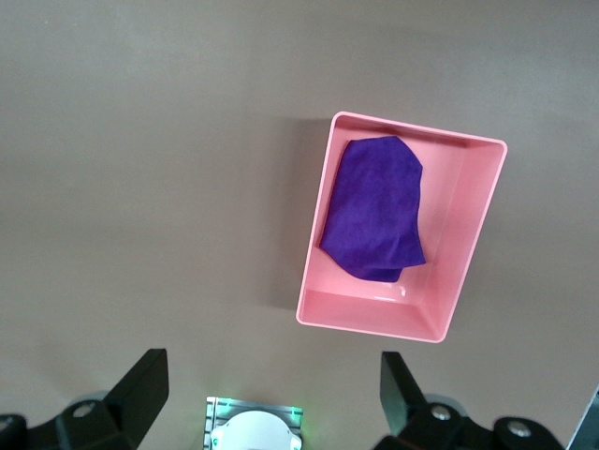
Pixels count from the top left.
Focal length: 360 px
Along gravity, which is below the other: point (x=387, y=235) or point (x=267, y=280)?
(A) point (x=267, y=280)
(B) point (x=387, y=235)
A
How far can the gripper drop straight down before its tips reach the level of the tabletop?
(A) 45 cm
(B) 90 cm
A
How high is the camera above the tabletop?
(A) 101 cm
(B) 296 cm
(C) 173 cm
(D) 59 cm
D
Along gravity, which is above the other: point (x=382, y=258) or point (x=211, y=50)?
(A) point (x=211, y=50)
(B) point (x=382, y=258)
B
